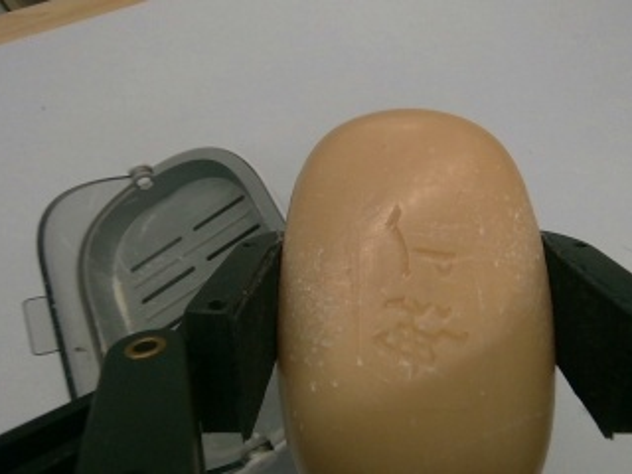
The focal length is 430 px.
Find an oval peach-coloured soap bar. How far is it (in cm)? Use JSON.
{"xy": [417, 360], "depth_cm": 7.0}
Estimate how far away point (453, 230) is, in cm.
7.7
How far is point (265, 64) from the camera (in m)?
0.284
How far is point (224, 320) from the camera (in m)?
0.066
